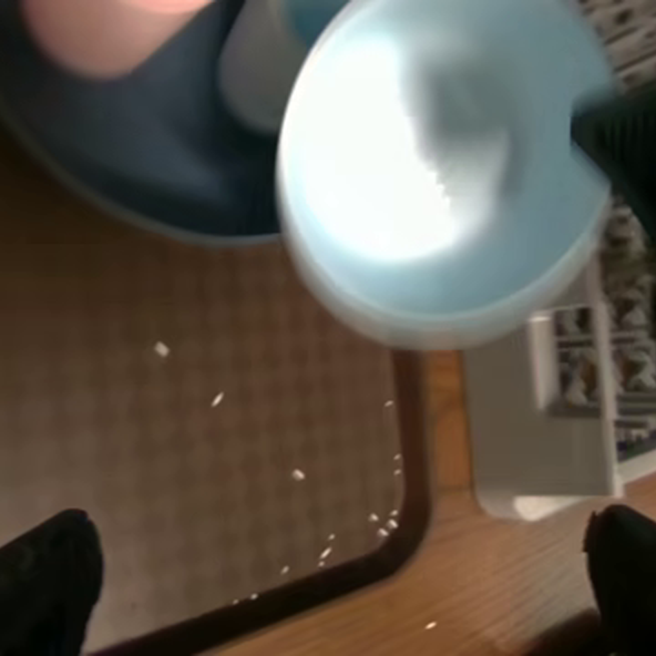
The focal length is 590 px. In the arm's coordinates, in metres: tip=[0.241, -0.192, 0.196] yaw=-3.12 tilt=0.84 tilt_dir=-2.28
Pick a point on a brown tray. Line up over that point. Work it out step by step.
Brown tray: pixel (0, 410)
Where the gripper would land: (60, 451)
Error right in the image ≈ -0.024 m
Error up in the image ≈ 0.017 m
Image right, in the arm's axes = (cos(yaw), sin(yaw)) = (cos(-3.12), sin(-3.12)) = (-1.000, -0.022)
Image up, in the arm's axes = (-sin(yaw), cos(yaw)) = (0.022, -1.000)
Move = error right × image right + error up × image up = -0.024 × (-1.000, -0.022) + 0.017 × (0.022, -1.000) = (0.024, -0.016) m
Target = tip + move = (0.241, -0.192) + (0.024, -0.016) = (0.265, -0.208) m
Distance to move = √(0.024² + (-0.016)²) = 0.029 m
Lined up already (within 0.02 m)? 0.029 ≥ 0.02, so no
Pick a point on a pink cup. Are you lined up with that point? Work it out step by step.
Pink cup: pixel (99, 35)
Where the gripper would land: (60, 451)
Error right in the image ≈ -0.007 m (measured parallel to the ground, though from here the point appears right of the landing spot)
Error up in the image ≈ 0.163 m
Image right, in the arm's axes = (cos(yaw), sin(yaw)) = (cos(-3.12), sin(-3.12)) = (-1.000, -0.022)
Image up, in the arm's axes = (-sin(yaw), cos(yaw)) = (0.022, -1.000)
Move = error right × image right + error up × image up = -0.007 × (-1.000, -0.022) + 0.163 × (0.022, -1.000) = (0.011, -0.163) m
Target = tip + move = (0.241, -0.192) + (0.011, -0.163) = (0.252, -0.355) m
Distance to move = √(0.011² + (-0.163)²) = 0.163 m
Lined up (within 0.02 m)? 0.163 ≥ 0.02, so no
